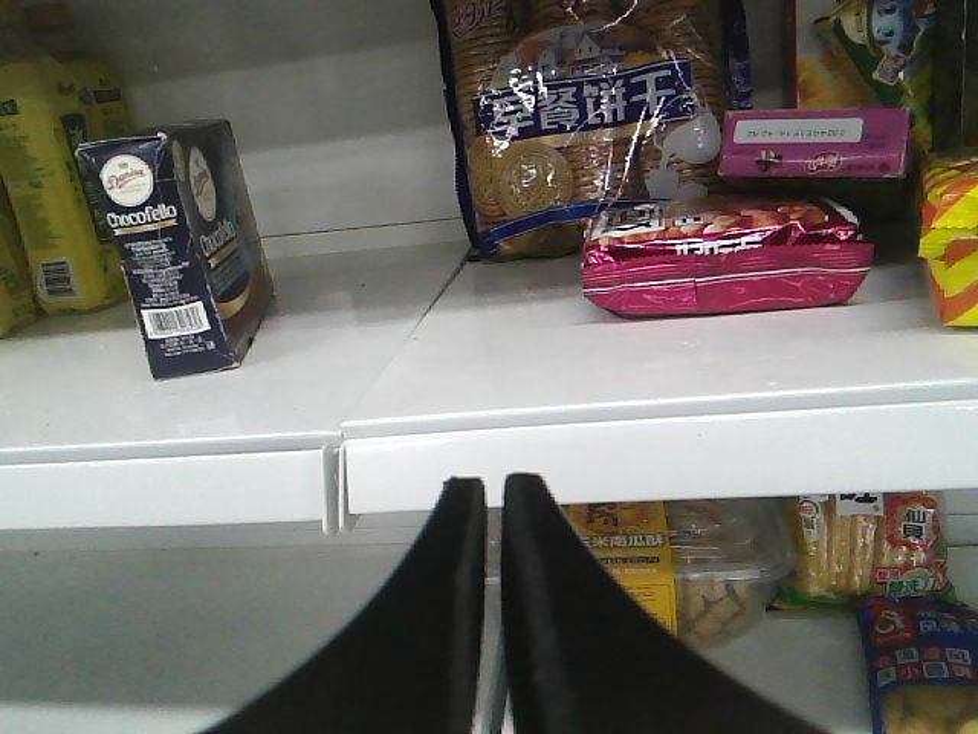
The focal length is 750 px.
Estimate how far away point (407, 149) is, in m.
0.61
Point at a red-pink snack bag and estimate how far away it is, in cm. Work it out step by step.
Pixel: (718, 253)
Edges: (584, 262), (871, 246)
Span in the image = sqrt((871 - 584)^2 + (262 - 246)^2) = 287 px
Physical span: about 12.0 cm
Depth = focal length * physical span / span in the image = 750 * 12.0 / 287 = 31.4 cm
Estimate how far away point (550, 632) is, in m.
0.07
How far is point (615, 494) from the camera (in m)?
0.27
